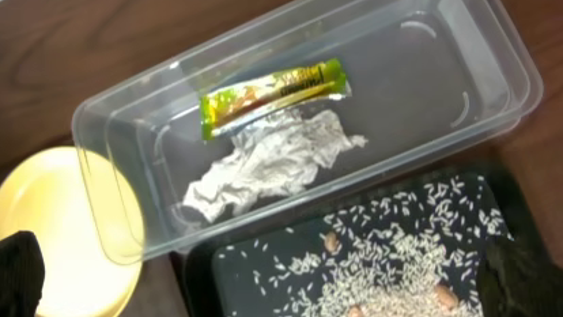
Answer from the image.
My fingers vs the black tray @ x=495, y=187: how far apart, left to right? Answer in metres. right: 0.191 m
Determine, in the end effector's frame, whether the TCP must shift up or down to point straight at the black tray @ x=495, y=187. down
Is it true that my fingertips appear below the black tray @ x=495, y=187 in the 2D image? yes
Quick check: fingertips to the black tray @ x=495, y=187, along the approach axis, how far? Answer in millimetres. approximately 223 mm
